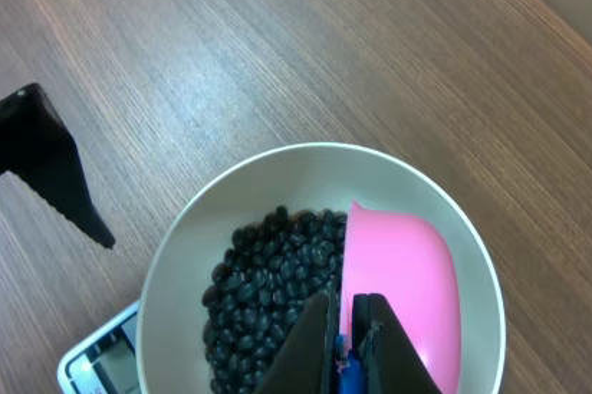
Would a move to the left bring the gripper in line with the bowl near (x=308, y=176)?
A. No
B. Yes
B
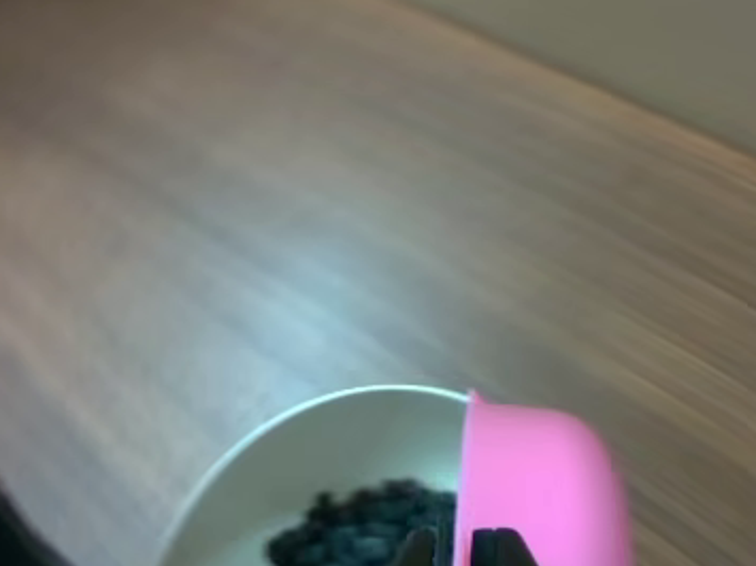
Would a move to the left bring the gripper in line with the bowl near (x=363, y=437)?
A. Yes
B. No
A
